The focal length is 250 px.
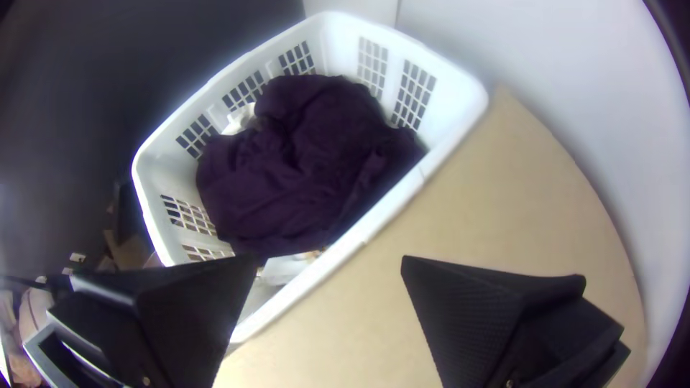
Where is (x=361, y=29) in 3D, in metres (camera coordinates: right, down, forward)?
(0.073, -0.365, 0.440)

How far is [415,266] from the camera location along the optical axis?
9.5 cm

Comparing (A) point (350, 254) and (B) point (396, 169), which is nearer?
(A) point (350, 254)

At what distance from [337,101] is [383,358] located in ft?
1.547

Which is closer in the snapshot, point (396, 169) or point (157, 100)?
point (396, 169)

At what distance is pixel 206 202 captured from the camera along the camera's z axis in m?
0.448

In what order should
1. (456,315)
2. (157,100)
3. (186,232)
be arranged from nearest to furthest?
(456,315)
(186,232)
(157,100)

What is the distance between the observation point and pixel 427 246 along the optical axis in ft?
0.918

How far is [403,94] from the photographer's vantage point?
491 millimetres

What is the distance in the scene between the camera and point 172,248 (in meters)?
0.310

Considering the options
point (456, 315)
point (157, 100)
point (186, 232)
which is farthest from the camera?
point (157, 100)

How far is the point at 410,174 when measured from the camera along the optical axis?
11.58 inches

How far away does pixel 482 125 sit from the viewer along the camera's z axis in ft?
1.070

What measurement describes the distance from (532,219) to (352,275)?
0.280 meters

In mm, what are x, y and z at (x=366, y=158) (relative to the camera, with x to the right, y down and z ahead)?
(71, -73, 441)

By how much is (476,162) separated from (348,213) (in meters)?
0.219

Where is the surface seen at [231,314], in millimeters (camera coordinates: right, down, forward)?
(-37, 45, 83)

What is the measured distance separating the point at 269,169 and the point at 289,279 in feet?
0.627

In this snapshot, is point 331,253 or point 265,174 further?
point 265,174

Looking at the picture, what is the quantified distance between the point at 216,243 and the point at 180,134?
23.2 centimetres

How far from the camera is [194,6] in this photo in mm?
454

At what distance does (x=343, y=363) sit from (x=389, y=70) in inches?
21.10

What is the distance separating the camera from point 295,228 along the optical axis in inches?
16.10
